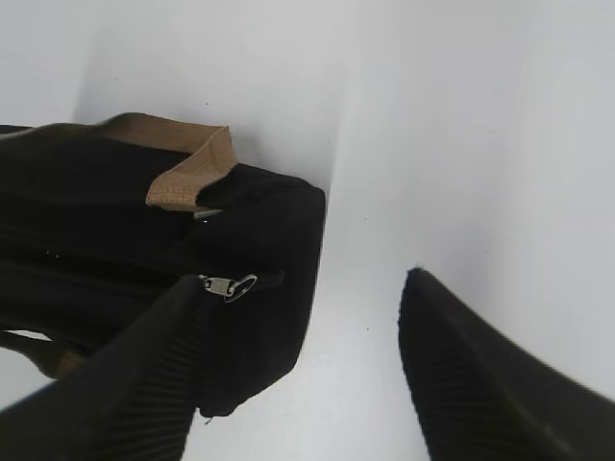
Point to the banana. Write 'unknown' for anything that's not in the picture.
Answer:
unknown
Find a black bag and give the pixel. Write 'unknown' for anything that's not in the picture.
Answer:
x=116, y=241
